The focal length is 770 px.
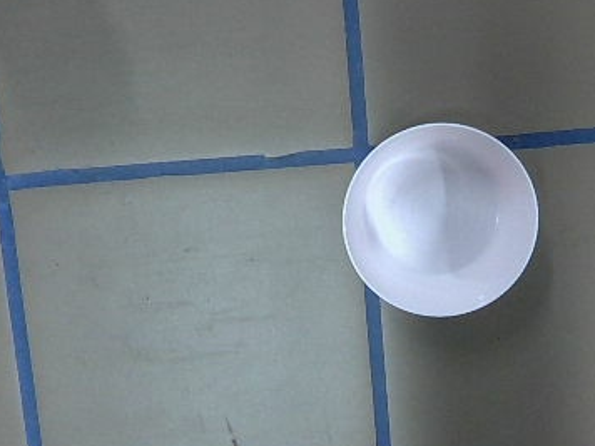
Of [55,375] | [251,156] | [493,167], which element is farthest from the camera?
[55,375]

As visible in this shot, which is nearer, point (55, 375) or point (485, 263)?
point (485, 263)

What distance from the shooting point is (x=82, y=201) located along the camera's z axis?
52.8cm

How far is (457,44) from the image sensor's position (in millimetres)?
490

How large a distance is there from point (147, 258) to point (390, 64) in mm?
205

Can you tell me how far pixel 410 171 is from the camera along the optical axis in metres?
0.502

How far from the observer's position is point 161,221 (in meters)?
0.525

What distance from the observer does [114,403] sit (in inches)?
21.52

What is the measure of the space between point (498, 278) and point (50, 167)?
300 millimetres

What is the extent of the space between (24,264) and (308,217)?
193 mm

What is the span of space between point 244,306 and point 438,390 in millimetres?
143

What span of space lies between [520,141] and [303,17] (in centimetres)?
16.2

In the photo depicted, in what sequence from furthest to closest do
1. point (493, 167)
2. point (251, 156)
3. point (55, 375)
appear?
point (55, 375)
point (251, 156)
point (493, 167)

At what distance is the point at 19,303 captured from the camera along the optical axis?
54.2cm

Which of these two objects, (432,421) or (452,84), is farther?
(432,421)

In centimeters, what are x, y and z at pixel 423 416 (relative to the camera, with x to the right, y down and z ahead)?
(8.6, 13.3, 52.8)

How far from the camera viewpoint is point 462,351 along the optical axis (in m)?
0.519

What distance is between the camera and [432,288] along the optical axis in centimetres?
49.8

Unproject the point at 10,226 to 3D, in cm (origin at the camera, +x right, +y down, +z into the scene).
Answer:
(-18.9, 0.2, 53.5)

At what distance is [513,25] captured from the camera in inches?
19.07

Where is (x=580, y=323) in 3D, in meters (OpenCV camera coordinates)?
(0.190, 0.068, 0.508)

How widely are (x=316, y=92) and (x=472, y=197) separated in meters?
0.123

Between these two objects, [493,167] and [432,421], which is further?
[432,421]
